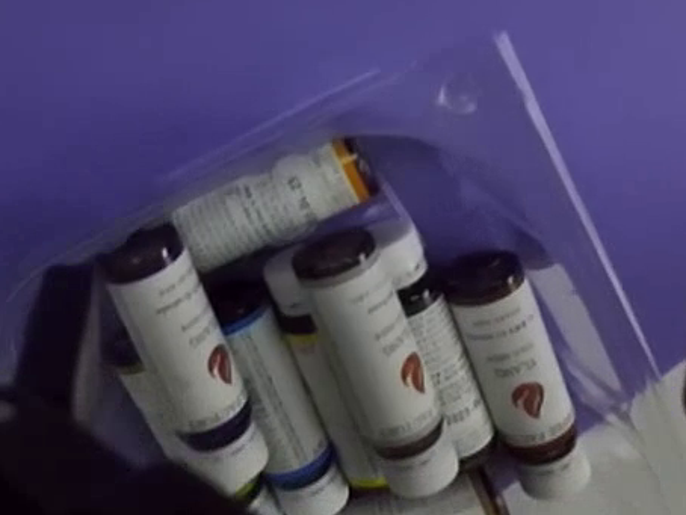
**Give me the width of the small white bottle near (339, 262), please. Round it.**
2 cm

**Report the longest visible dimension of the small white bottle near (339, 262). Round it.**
8 cm

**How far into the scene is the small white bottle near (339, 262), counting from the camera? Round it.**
29 cm

